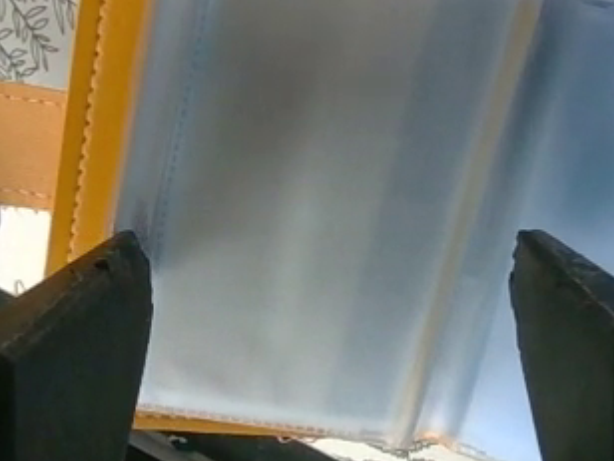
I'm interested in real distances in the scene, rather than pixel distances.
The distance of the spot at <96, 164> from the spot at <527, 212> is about 3 in.
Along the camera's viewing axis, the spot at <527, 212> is 6 in out.
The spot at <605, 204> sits 6 in from the camera.
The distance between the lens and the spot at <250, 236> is 6 in.
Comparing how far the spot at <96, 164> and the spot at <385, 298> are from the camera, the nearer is the spot at <96, 164>.
